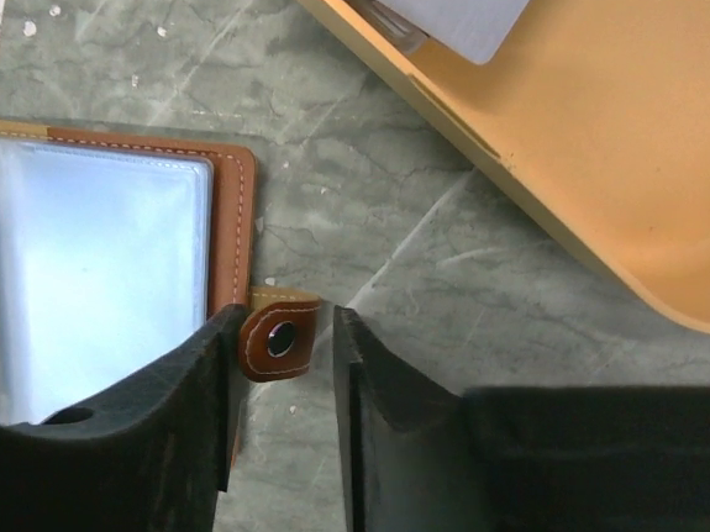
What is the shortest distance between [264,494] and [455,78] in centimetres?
14.5

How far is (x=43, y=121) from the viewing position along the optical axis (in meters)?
0.143

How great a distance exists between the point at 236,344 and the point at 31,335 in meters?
0.066

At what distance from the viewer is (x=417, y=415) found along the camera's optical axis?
76mm

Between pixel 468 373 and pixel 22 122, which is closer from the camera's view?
pixel 22 122

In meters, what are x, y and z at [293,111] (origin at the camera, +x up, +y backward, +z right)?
(0.043, -0.147, -0.017)

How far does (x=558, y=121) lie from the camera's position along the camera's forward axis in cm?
14.8

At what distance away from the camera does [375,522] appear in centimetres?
8.4

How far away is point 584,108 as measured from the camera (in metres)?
0.147

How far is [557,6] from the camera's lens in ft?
0.459

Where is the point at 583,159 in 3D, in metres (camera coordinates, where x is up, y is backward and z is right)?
(0.029, -0.151, 0.062)

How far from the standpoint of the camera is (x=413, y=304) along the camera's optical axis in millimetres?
165

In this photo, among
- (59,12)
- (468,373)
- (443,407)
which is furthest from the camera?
(468,373)

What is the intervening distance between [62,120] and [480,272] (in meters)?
0.129

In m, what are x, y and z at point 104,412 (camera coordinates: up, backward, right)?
(-0.022, -0.077, -0.037)

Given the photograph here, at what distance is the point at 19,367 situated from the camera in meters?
0.156

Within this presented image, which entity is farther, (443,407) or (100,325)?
(100,325)

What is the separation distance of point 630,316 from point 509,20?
0.100 m

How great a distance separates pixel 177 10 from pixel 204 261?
0.222 ft

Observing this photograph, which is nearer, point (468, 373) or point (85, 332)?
point (85, 332)

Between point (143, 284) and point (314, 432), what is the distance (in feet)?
0.241

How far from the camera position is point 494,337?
170 millimetres

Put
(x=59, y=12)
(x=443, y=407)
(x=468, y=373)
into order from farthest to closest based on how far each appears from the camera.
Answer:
(x=468, y=373)
(x=59, y=12)
(x=443, y=407)
